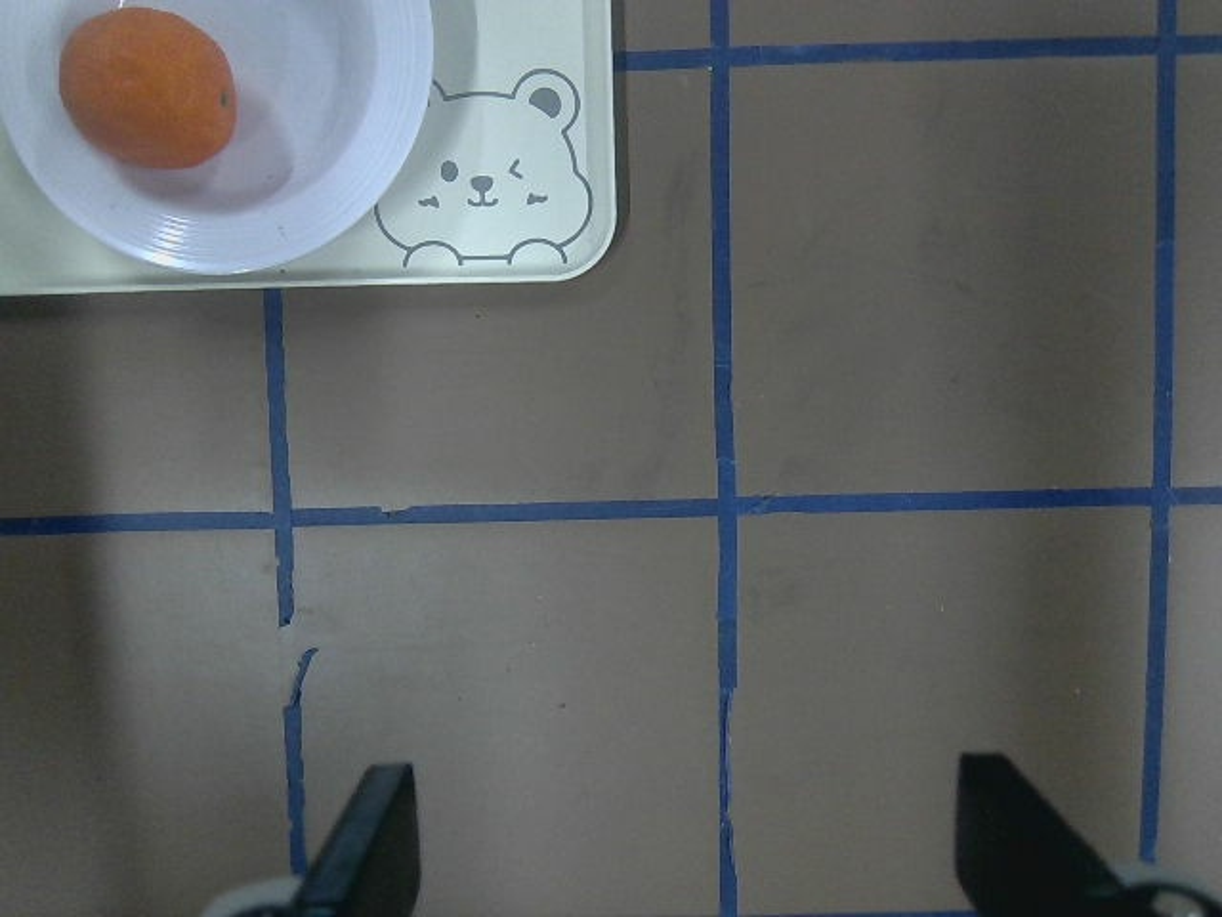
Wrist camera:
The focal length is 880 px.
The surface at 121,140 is 4.9 centimeters above the work surface.
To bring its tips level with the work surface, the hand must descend 32.3 centimeters.
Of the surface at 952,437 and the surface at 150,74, the surface at 150,74 is higher.
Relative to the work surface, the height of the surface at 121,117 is 5.8 centimeters.
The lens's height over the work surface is 47.7 centimeters.
